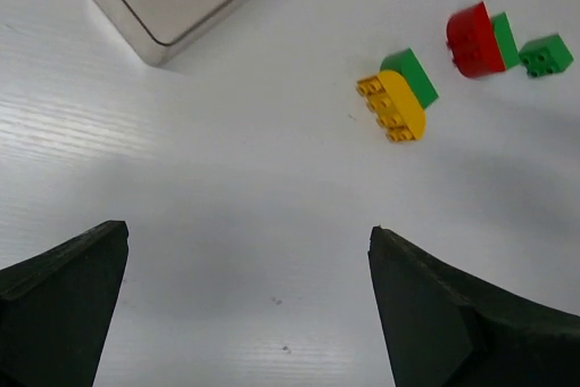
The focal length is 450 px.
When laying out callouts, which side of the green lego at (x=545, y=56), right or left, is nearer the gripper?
left
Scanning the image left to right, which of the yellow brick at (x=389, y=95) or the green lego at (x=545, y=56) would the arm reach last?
the green lego
